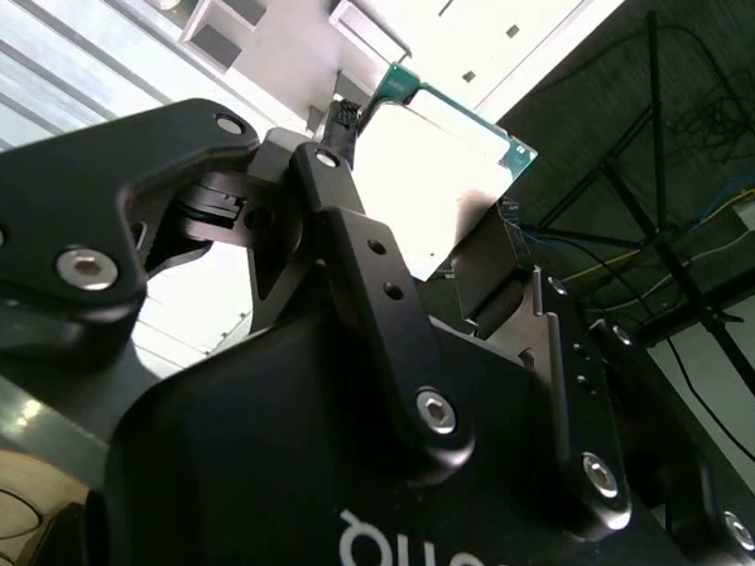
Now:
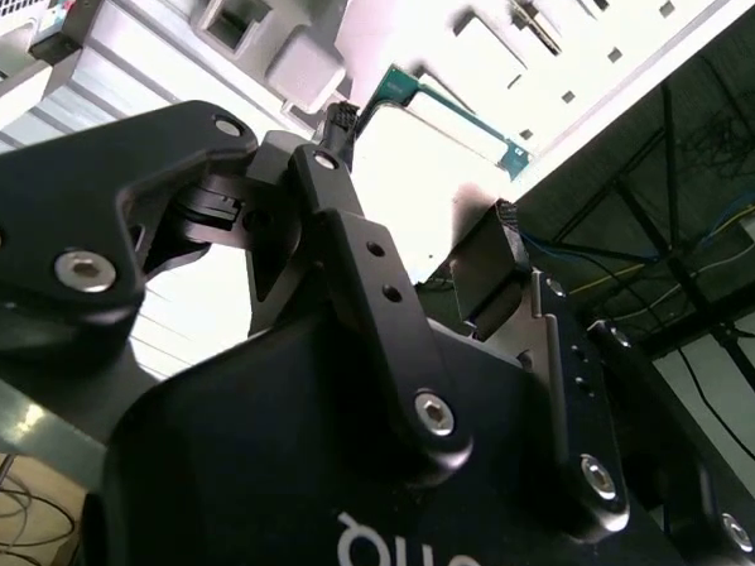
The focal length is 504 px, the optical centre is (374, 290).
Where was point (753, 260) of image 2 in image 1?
[747, 248]
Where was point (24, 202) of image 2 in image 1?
on the gripper
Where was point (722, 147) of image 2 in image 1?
[714, 128]
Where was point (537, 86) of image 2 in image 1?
[477, 21]
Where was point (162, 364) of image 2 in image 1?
hidden
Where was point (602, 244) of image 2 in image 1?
[591, 231]
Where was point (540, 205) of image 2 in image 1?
[526, 190]
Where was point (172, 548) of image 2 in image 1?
on the gripper
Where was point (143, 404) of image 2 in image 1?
on the gripper
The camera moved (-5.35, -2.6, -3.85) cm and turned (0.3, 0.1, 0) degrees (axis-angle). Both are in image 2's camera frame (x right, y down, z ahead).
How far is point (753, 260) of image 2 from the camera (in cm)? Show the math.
In image 1: (747, 248)
Lens distortion: small
With the camera's turn undone = (747, 248) rotated by (-0.3, -0.1, 0) degrees = (745, 251)
Parallax in y = 251 − 260 = -9 px, too small to triangulate
Depth by eye ≈ 148.9 cm
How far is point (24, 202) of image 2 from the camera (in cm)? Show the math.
In image 1: it moves with the camera, so can't triangulate
Depth by eye ≈ 6.5 cm
